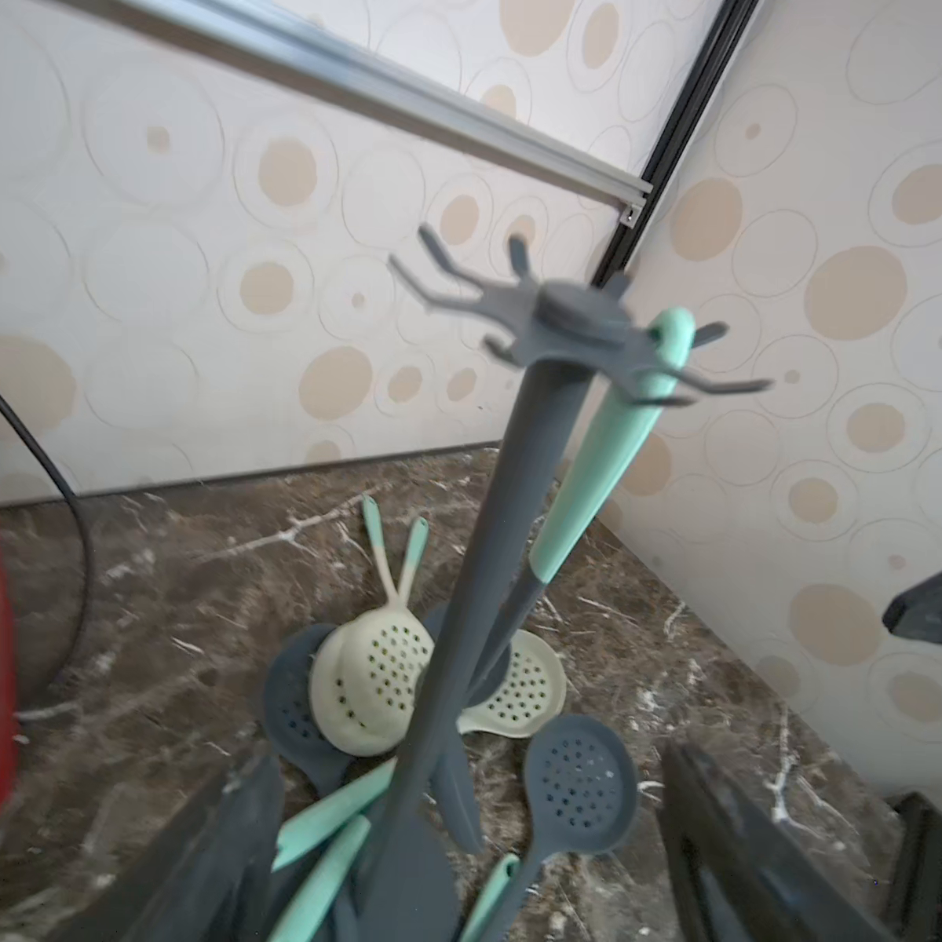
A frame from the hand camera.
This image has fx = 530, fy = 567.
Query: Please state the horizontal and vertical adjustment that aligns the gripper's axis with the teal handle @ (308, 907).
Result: Left by 10 cm / down by 29 cm
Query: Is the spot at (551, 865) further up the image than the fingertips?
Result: No
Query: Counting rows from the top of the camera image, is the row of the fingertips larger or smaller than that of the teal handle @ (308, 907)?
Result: Smaller
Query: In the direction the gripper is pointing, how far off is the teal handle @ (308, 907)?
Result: ~12 cm
